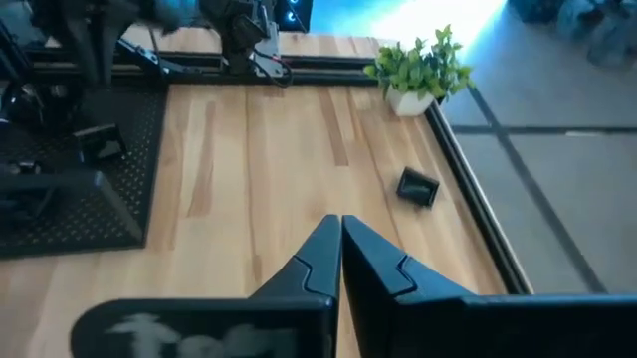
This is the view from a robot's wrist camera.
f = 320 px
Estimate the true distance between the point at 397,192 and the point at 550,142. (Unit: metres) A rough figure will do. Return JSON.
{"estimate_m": 1.96}
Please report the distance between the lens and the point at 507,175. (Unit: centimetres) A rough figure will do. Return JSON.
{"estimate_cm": 176}
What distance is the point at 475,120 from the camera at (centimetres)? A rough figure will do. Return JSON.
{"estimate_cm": 198}
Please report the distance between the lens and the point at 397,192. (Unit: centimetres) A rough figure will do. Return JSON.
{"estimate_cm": 52}
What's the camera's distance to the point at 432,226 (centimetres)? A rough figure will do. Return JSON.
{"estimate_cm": 50}
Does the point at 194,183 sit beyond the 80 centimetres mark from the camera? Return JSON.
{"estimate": false}
